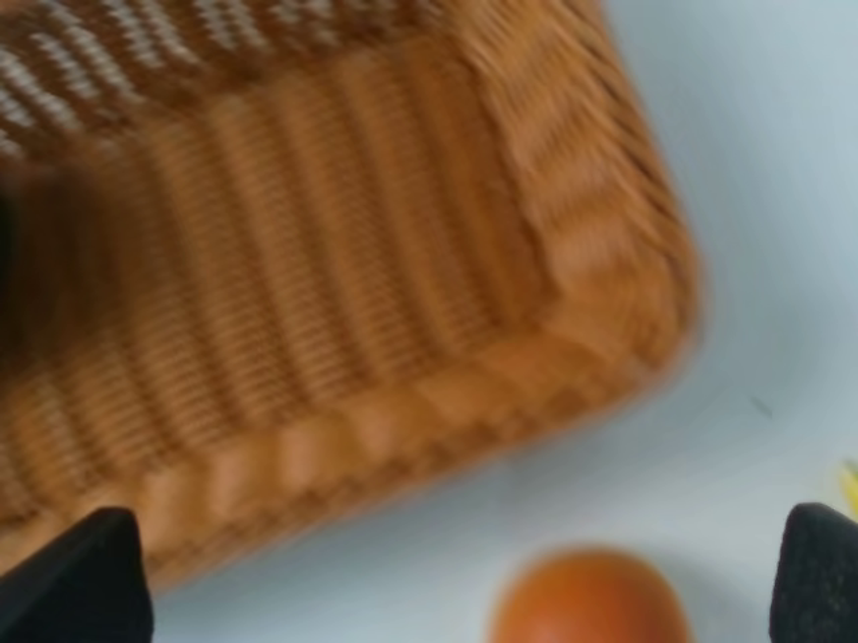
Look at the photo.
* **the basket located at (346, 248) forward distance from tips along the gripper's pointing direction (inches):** 8
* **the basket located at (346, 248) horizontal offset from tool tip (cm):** 3 left
